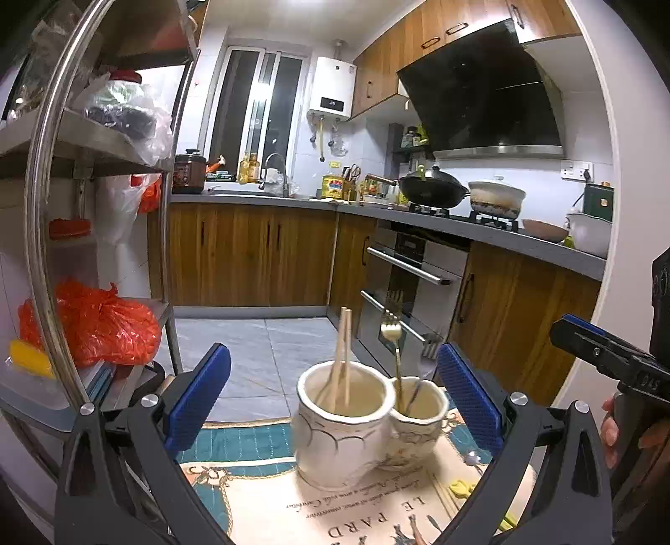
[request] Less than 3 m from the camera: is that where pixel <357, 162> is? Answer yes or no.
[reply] yes
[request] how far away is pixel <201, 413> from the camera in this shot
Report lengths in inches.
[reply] 3 in
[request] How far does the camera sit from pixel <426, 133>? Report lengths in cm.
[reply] 136 cm
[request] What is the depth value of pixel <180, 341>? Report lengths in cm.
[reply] 123 cm
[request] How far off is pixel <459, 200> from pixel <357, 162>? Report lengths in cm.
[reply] 105 cm
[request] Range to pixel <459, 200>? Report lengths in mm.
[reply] 1106 mm
